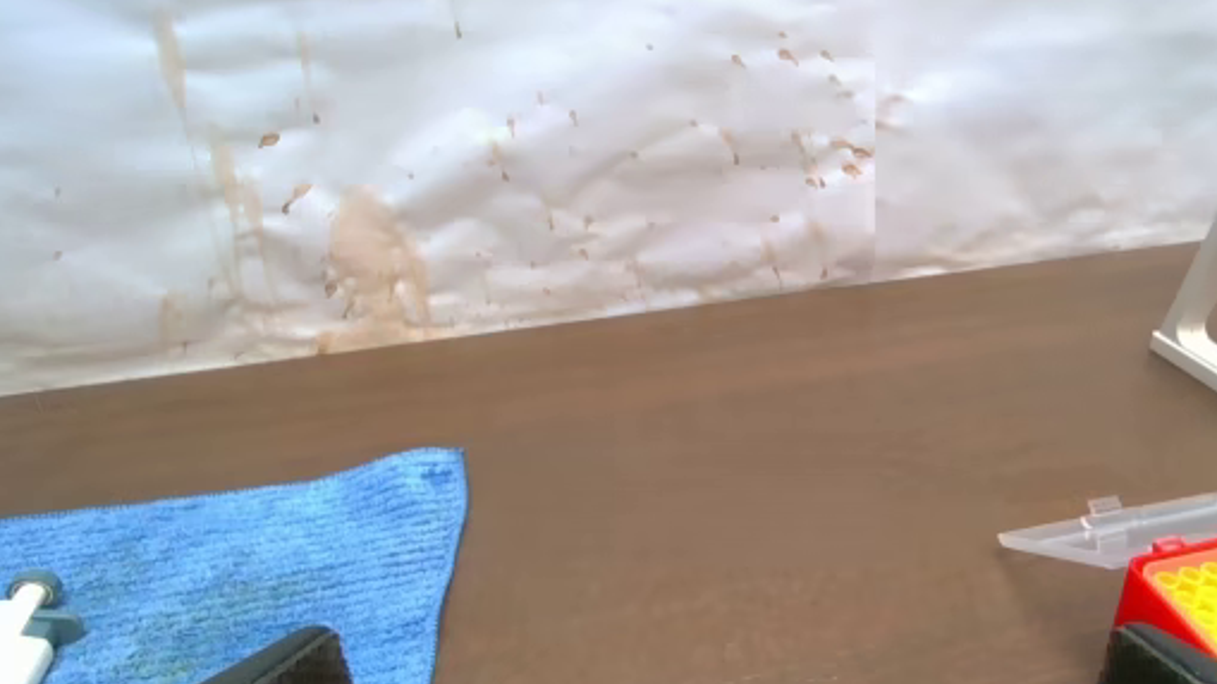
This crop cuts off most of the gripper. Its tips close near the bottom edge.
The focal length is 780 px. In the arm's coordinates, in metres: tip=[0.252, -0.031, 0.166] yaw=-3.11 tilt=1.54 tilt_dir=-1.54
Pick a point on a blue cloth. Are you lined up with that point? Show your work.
Blue cloth: pixel (199, 575)
Where the gripper would land, going straight down: below the image
Offset right in the image ~ -0.264 m
Offset up in the image ~ 0.199 m
Image right, in the arm's axes = (cos(yaw), sin(yaw)) = (cos(-3.11), sin(-3.11)) = (-1.000, -0.032)
Image up, in the arm's axes = (-sin(yaw), cos(yaw)) = (0.032, -1.000)
Move = offset right * image right + offset up * image up = -0.264 * (-1.000, -0.032) + 0.199 * (0.032, -1.000) = (0.270, -0.191) m
Target = tip + move = (0.252, -0.031) + (0.270, -0.191) = (0.522, -0.222) m
Length of the move = sqrt(0.270**2 + (-0.191)**2) = 0.331 m
Lined up (within 0.02 m)? 0.331 >= 0.02, so no
